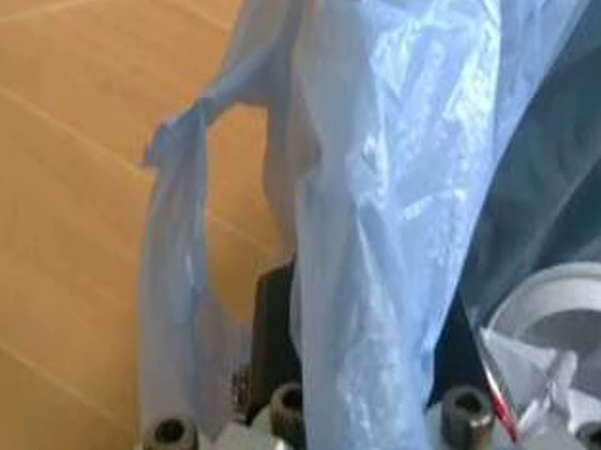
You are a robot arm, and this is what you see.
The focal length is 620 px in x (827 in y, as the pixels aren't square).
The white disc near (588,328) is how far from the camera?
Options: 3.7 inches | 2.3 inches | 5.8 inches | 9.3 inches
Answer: 9.3 inches
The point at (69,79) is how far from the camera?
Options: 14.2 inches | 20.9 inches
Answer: 20.9 inches
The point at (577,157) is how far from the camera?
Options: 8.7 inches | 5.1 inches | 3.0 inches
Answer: 8.7 inches
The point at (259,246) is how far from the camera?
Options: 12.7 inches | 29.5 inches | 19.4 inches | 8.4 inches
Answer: 19.4 inches
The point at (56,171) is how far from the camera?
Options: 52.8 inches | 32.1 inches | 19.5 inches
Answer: 19.5 inches
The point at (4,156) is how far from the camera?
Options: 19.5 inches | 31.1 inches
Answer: 19.5 inches
